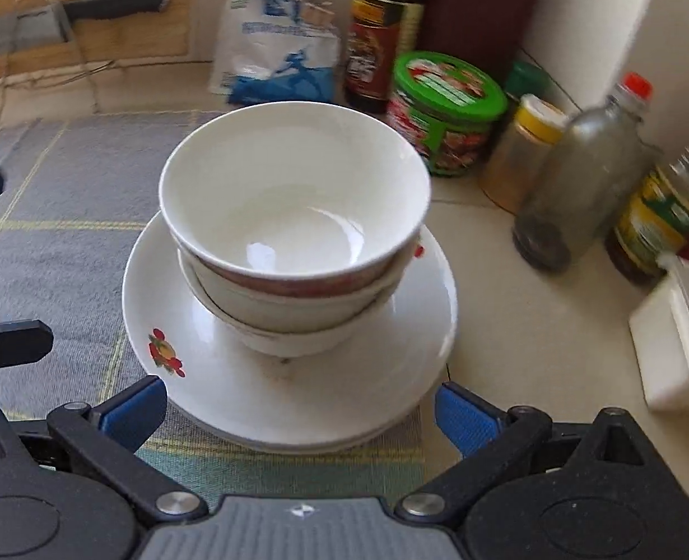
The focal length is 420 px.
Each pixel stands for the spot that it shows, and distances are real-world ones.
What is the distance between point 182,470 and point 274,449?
6.1 centimetres

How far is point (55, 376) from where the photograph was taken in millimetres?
200

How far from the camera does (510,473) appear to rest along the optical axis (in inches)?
2.76

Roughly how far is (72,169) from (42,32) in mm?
180

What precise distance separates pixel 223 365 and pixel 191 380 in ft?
0.077

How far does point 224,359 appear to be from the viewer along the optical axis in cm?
21.5

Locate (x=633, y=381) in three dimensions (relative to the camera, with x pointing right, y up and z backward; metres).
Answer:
(0.233, -0.078, -0.268)

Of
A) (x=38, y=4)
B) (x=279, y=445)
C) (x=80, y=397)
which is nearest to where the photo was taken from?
(x=279, y=445)

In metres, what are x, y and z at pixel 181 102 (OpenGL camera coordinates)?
(-0.169, 0.189, -0.389)

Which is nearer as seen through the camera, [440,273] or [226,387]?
[226,387]

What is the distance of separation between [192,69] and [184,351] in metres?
0.387

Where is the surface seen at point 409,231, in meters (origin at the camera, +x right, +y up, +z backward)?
(0.023, 0.017, -0.148)

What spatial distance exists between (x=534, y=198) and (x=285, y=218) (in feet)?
0.685

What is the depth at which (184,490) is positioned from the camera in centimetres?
5.9

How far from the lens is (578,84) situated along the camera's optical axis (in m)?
0.296

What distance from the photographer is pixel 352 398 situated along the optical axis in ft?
0.673

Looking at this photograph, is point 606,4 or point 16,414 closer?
point 16,414

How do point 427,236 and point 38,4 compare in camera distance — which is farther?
point 38,4

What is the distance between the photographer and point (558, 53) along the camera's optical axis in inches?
12.46

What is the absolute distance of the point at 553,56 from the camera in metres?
0.323

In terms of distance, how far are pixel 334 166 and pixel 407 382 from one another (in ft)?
0.367

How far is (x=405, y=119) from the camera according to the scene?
34.0 cm

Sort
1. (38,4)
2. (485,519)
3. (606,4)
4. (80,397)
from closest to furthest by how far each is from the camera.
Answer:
1. (485,519)
2. (80,397)
3. (606,4)
4. (38,4)
